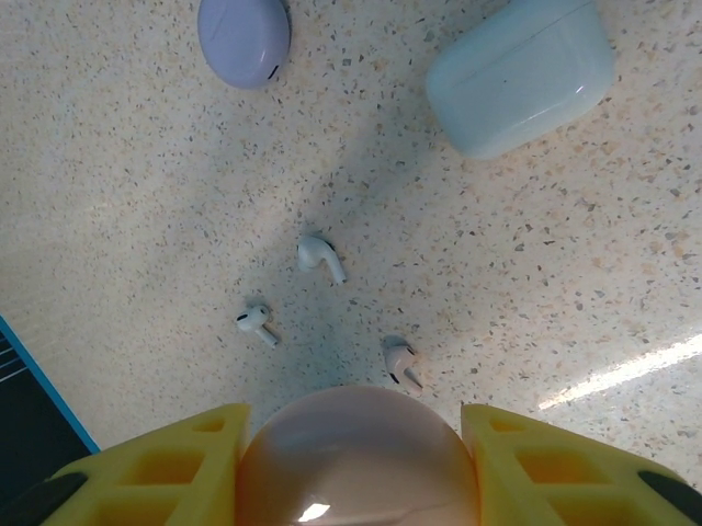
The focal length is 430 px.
Q: Determine whether the pink case at pixel column 357, row 477 is positioned at a distance of less than 200 mm from the camera.
A: Yep.
Q: Calculate the distance from the pink earbud at pixel column 403, row 363 to the white earbud at pixel column 313, row 252.
A: 76 mm.
Q: As seen in the photo, which lies farther from the camera: the surface at column 108, row 169 or the surface at column 386, row 434?
A: The surface at column 108, row 169.
Q: how far is the surface at column 108, row 169 from the speckled beige tabletop at pixel column 132, row 197 in real life
A: 31 mm.
